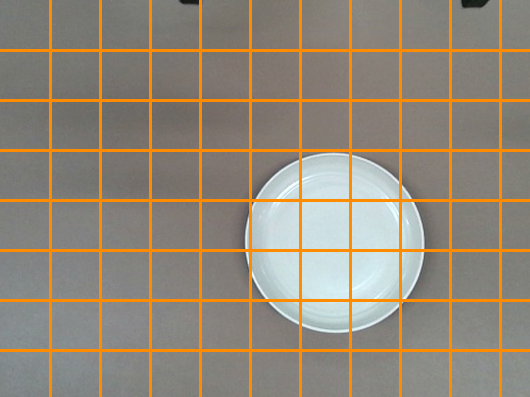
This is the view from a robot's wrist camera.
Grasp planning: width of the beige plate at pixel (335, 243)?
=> In reality, the beige plate at pixel (335, 243) is 0.198 metres wide.
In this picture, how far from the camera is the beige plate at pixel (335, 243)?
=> In this image, the depth of the beige plate at pixel (335, 243) is roughly 0.501 metres.
